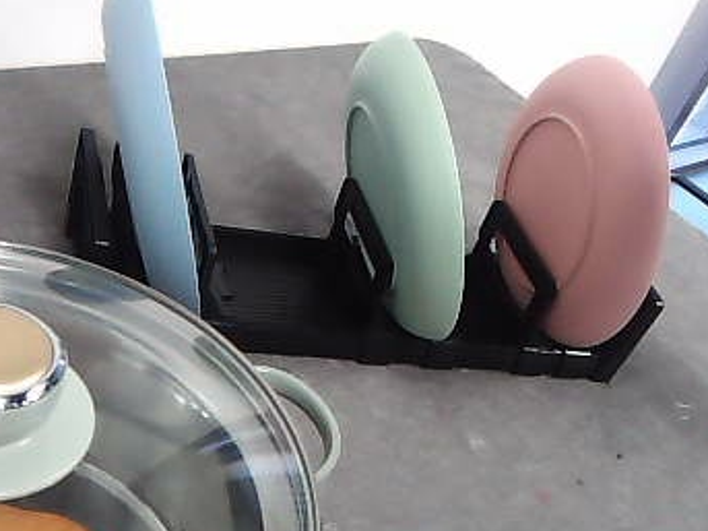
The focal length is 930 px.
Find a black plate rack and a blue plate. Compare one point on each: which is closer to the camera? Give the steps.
Black plate rack: at (279, 294), depth ≈ 66.9 cm
Blue plate: at (133, 56), depth ≈ 47.4 cm
Comparison: 47.4 < 66.9
Answer: blue plate
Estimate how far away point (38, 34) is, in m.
0.79
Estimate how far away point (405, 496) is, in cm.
57.0
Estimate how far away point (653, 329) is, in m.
0.81
